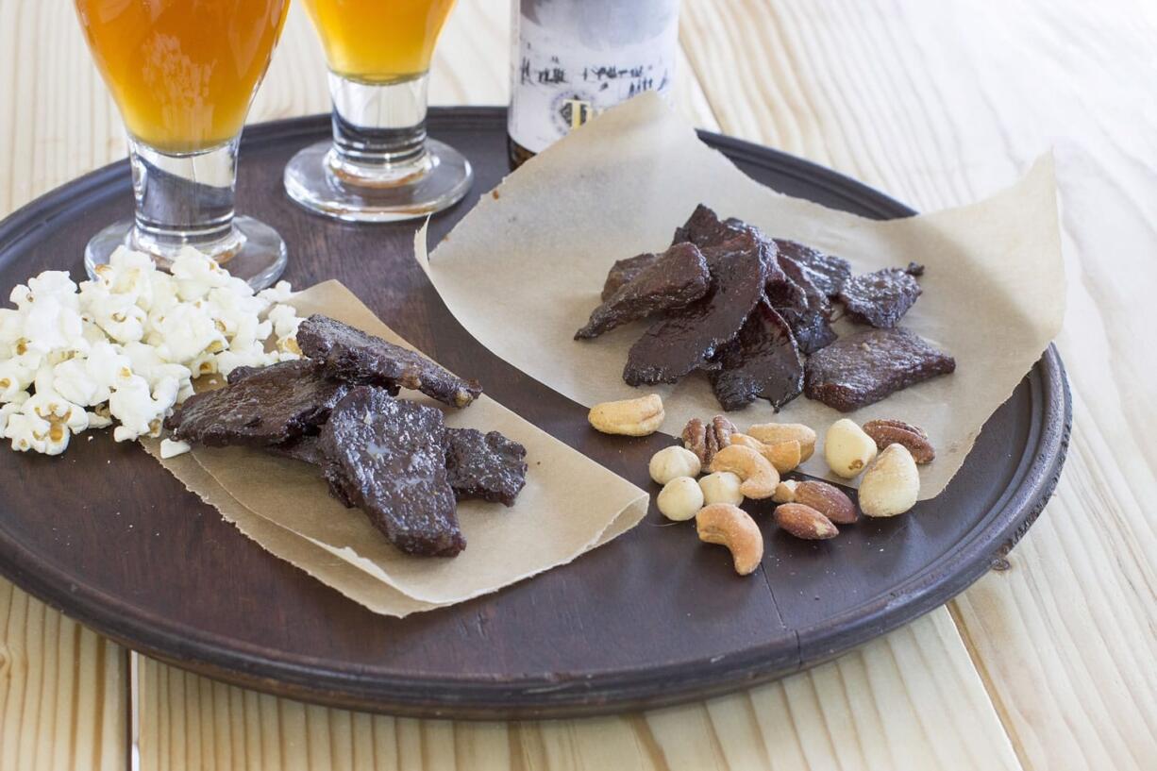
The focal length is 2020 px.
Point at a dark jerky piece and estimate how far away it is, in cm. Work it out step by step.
Position in the image: (259, 408)
Edge pixels: (169, 428), (347, 387)
Apparent size = √((347 - 169)² + (428 - 387)²) = 183 px
Actual size ≈ 5.4 cm
Depth = focal length × actual size / apparent size = 2020 × 5.4 / 183 = 59.6 cm
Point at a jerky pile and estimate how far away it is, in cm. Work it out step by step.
Position in the image: (762, 318)
Edge pixels: (603, 291), (953, 360)
Apparent size = √((953 - 603)² + (360 - 291)²) = 357 px
Actual size ≈ 11.7 cm
Depth = focal length × actual size / apparent size = 2020 × 11.7 / 357 = 66.2 cm
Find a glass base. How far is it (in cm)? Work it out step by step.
Position in the image: (237, 260)
Edge pixels: (87, 246), (286, 254)
Apparent size = √((286 - 87)² + (254 - 246)²) = 199 px
Actual size ≈ 7.0 cm
Depth = focal length × actual size / apparent size = 2020 × 7.0 / 199 = 71.1 cm
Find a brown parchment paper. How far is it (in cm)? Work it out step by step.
Position in the image: (660, 188)
Edge pixels: (419, 234), (1063, 312)
Apparent size = √((1063 - 419)² + (312 - 234)²) = 649 px
Actual size ≈ 22.8 cm
Depth = focal length × actual size / apparent size = 2020 × 22.8 / 649 = 71.0 cm
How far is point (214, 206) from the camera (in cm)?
71.1
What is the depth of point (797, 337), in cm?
67.1
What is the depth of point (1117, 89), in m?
0.954
